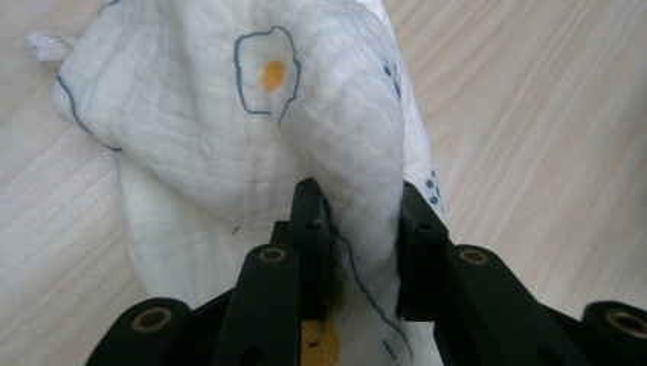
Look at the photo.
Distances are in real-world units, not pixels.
Straight-line distance, the spot at (124, 138) to the spot at (612, 168): 253 millimeters.
The image puts the spot at (420, 202) at a depth of 88 millimeters.
Seen from the camera, the spot at (536, 162) lies at a depth of 181 millimeters.
From where the picture was taken, the spot at (620, 127) is about 203 millimeters away.
Out of the spot at (124, 138) and the spot at (38, 46), closest to the camera is the spot at (124, 138).
The spot at (615, 35) and the spot at (620, 127) are 60 millimeters apart.
The distance between the lens and the spot at (612, 168) is 198 millimeters.
